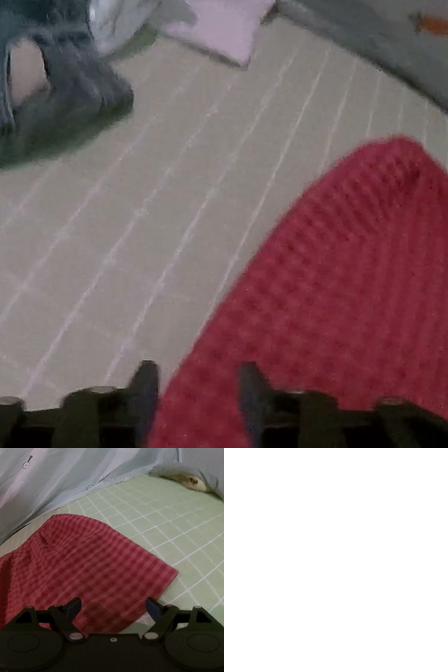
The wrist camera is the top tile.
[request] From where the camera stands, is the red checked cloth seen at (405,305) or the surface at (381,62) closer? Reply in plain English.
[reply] Of the red checked cloth seen at (405,305) and the surface at (381,62), the lower depth value goes to the red checked cloth seen at (405,305).
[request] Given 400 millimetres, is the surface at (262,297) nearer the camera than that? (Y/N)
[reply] Y
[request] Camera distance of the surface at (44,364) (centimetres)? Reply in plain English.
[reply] The surface at (44,364) sits 24 centimetres from the camera.
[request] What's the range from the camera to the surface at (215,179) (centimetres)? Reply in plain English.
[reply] The surface at (215,179) lies at roughly 35 centimetres from the camera.
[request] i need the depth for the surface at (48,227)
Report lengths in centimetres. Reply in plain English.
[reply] The camera sees the surface at (48,227) at a depth of 29 centimetres.
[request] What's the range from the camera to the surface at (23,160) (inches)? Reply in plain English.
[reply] The z-distance from the camera to the surface at (23,160) is 13 inches.
